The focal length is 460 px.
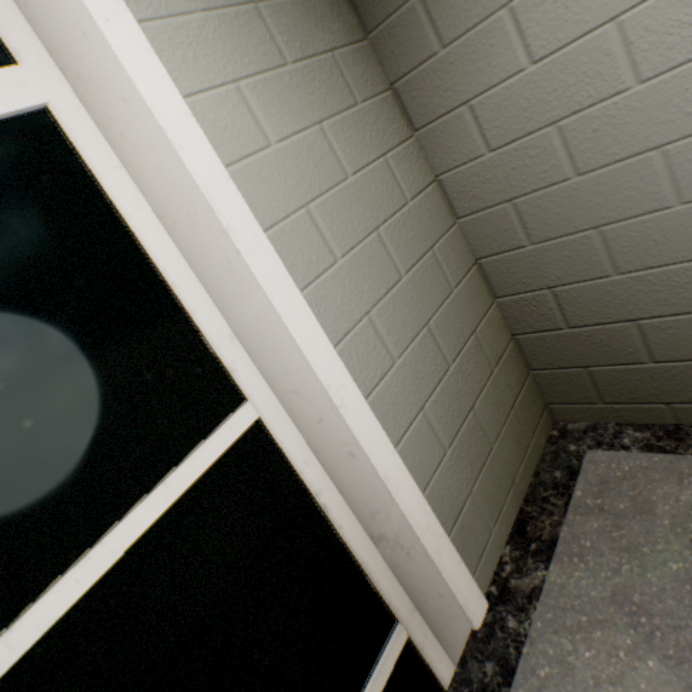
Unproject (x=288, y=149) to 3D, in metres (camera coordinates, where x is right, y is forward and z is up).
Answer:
(-0.15, 1.12, 0.51)

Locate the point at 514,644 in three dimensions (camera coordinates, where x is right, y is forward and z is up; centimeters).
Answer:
(44, 132, -78)

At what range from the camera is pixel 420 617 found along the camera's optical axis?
1504 millimetres

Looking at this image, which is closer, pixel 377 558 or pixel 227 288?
pixel 227 288

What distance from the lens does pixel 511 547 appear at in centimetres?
156

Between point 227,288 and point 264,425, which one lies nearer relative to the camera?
point 227,288

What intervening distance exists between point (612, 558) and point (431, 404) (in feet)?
2.10

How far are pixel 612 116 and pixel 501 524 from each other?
125cm

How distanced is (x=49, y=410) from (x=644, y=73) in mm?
1539

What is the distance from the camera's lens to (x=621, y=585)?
1.31m

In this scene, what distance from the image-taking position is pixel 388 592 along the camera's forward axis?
1.42 m

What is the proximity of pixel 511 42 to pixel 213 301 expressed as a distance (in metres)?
1.06

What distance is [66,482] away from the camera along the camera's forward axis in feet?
2.93

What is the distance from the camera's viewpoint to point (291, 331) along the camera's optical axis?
105 centimetres

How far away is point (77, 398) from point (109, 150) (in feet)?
1.80

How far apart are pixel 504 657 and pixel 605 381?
932 mm

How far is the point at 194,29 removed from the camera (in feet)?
3.15

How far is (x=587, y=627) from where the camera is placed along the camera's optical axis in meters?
1.27

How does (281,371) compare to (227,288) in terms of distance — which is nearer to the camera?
(227,288)

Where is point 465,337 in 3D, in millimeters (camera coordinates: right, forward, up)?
(399, 1566, 37)

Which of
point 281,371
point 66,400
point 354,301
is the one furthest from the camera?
point 354,301

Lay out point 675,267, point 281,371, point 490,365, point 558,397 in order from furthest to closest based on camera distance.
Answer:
1. point 558,397
2. point 490,365
3. point 675,267
4. point 281,371

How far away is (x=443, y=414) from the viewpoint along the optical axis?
1.43m
